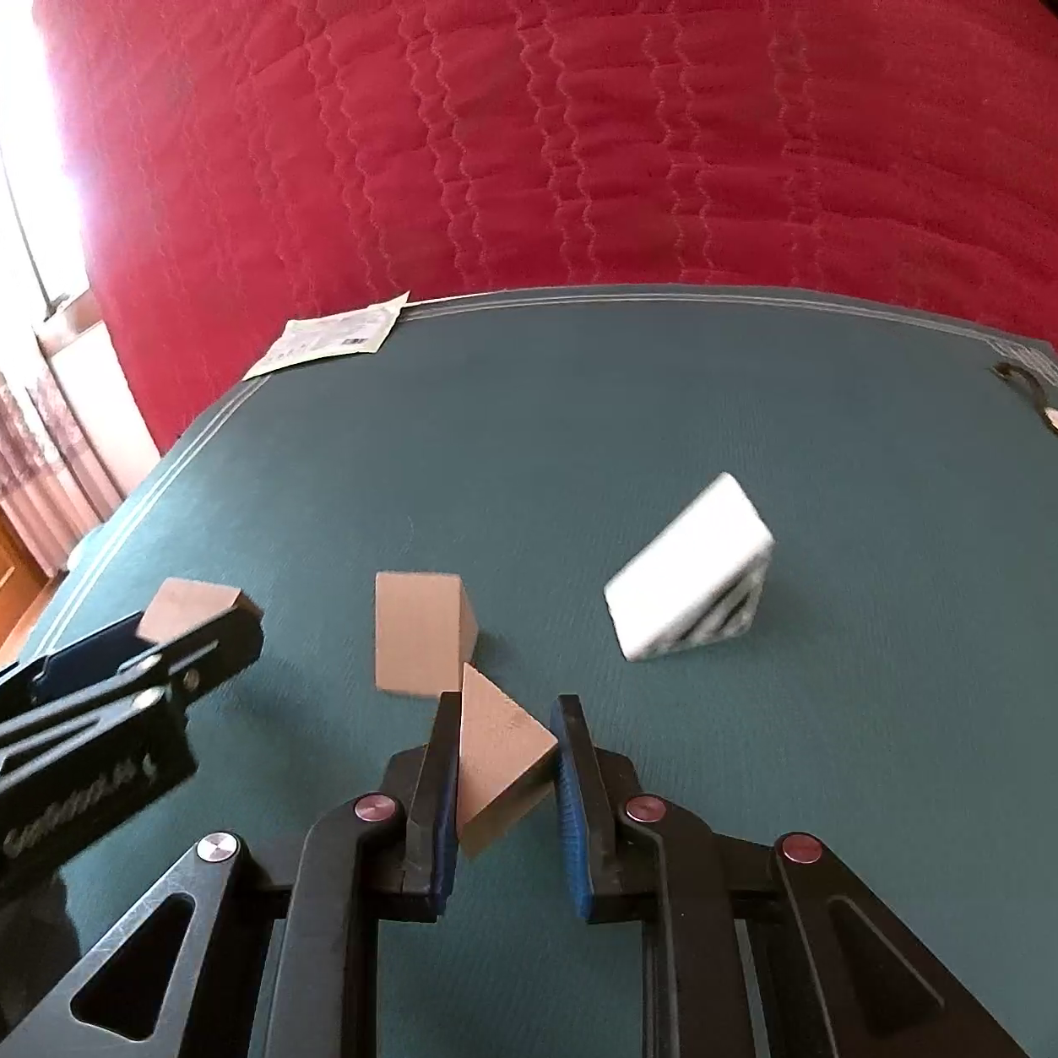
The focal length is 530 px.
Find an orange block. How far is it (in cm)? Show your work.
Pixel: (421, 611)
Opposite edges: (426, 572), (426, 696)
Apparent size = 696 − 572 = 124 px
Real size ≈ 3.9 cm
Depth = focal length × real size / apparent size = 530 × 3.9 / 124 = 16.7 cm
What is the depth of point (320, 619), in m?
0.196
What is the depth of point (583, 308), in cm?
35.7
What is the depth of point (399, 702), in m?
0.164
